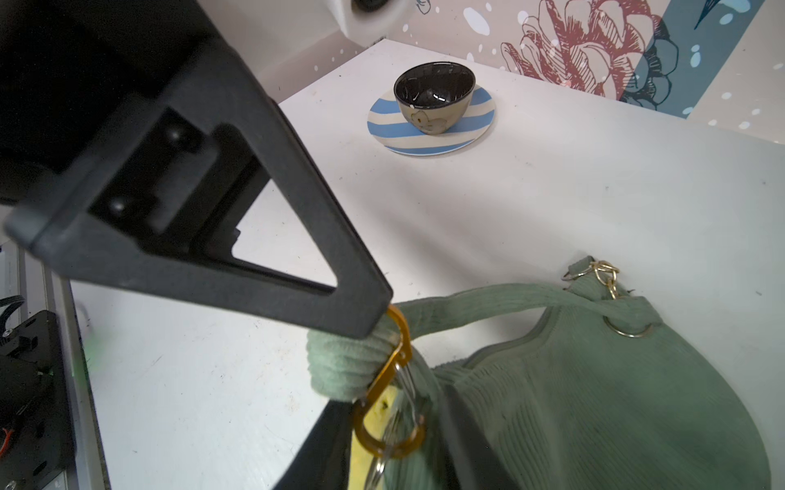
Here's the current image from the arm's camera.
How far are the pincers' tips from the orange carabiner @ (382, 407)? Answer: Around 8 millimetres to the orange carabiner @ (382, 407).
